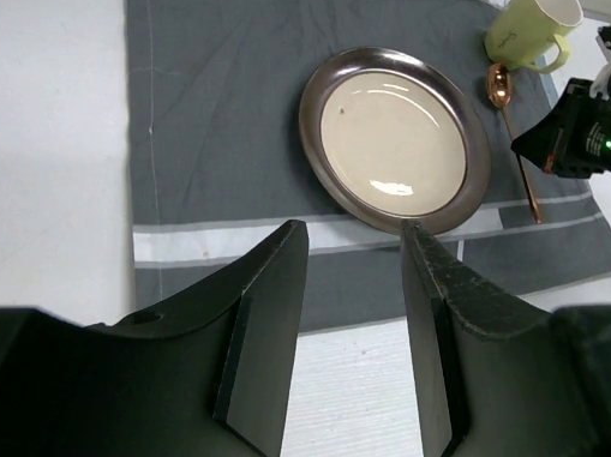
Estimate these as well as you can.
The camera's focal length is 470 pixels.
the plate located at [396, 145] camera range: 50.9 cm
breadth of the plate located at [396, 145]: 21.9 cm
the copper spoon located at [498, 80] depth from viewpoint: 59.9 cm
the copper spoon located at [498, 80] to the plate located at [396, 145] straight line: 18.5 cm
